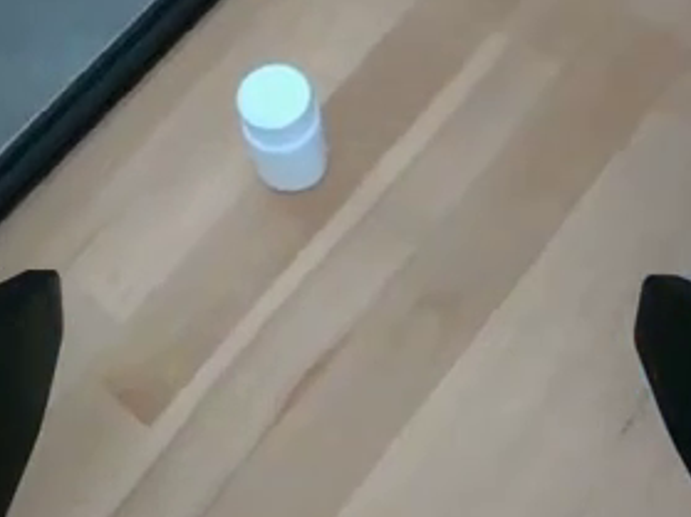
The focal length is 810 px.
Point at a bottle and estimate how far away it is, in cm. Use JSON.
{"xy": [278, 110], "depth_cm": 38.3}
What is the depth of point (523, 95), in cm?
44.3
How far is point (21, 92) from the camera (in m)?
1.58
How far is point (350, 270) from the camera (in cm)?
41.5
